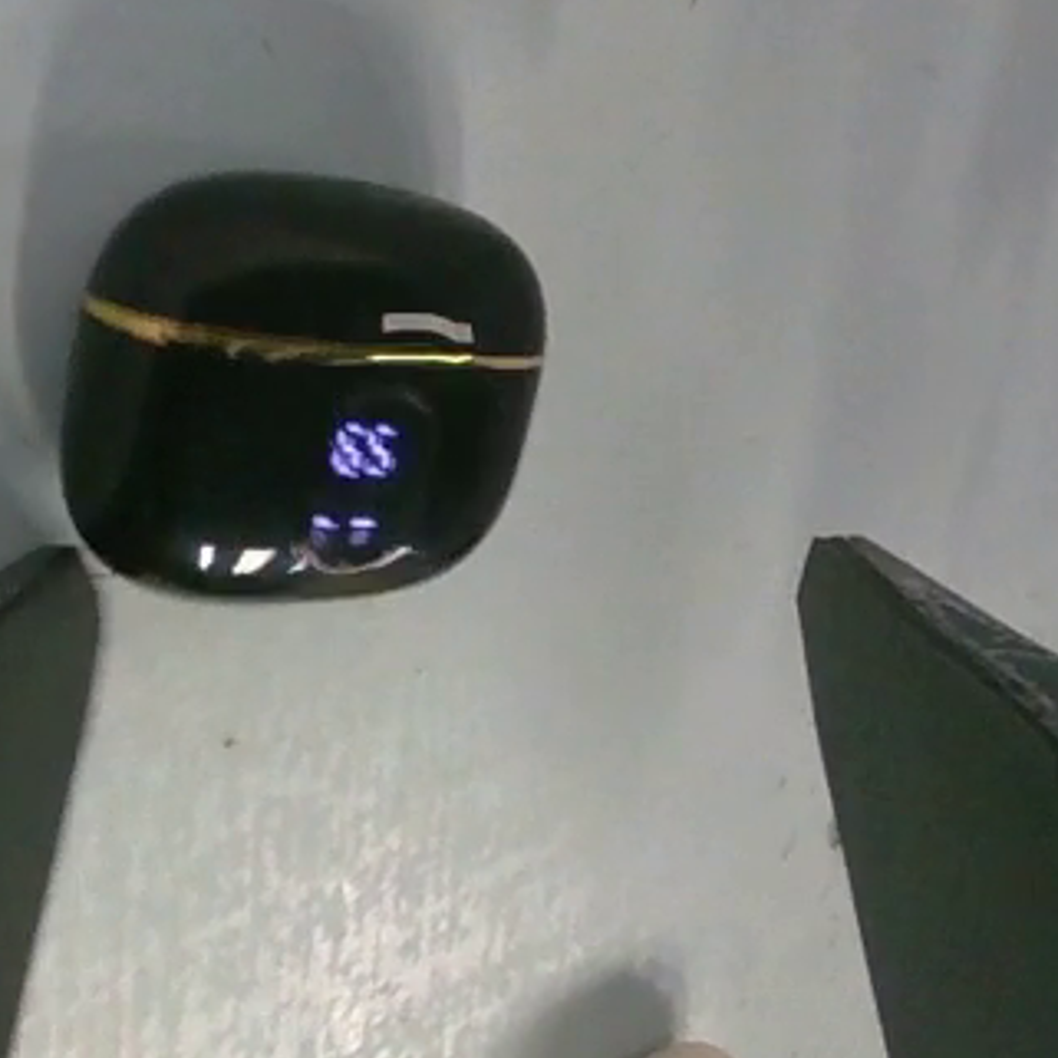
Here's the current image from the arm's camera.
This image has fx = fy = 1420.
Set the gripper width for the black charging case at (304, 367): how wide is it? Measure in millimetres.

Close to 48 mm.

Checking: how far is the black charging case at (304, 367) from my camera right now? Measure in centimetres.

Estimated at 13.5 cm.

